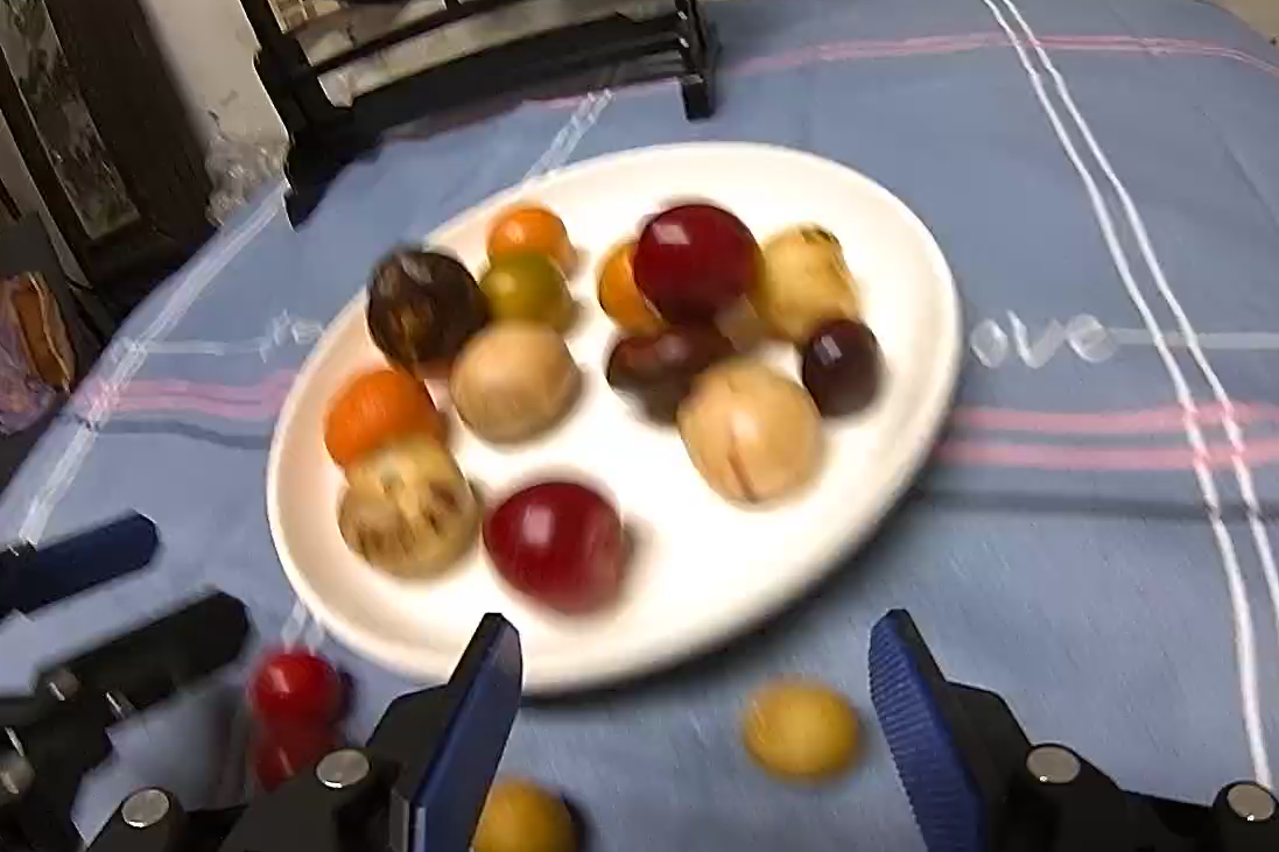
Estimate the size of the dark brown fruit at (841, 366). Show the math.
Actual span ~ 2.9 cm
Endpoints: (841, 319), (841, 415)
Apparent span = 415 - 319 = 96 px
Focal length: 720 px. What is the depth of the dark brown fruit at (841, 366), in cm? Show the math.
Distance = focal length * actual span / apparent span = 720 * 2.9 / 96 = 21.8 cm
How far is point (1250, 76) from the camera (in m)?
0.307
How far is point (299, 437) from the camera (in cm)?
25.2
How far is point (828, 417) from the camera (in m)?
0.218
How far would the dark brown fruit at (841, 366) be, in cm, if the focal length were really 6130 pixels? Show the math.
Distance = focal length * actual span / apparent span = 6130 * 2.9 / 96 = 185.2 cm
